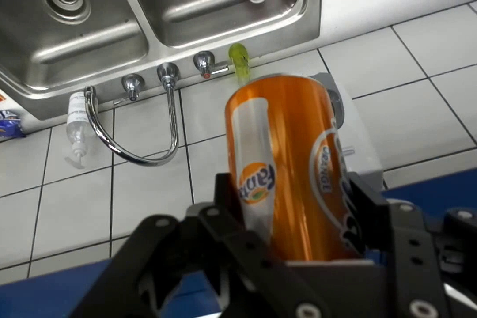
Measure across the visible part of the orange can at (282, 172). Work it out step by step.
Physical size ≈ 5.0 cm
Endpoints: (234, 184), (343, 159)
Apparent size = √((343 − 234)² + (184 − 159)²) = 112 px
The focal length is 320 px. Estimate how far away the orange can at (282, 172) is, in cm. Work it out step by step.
Distance = focal length × physical size ÷ apparent size = 320 × 5.0 ÷ 112 = 14.3 cm
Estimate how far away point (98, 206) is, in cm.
78.8
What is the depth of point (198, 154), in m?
0.804
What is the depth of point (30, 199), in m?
0.845
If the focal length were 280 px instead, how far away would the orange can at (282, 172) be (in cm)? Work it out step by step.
Distance = focal length × physical size ÷ apparent size = 280 × 5.0 ÷ 112 = 12.5 cm
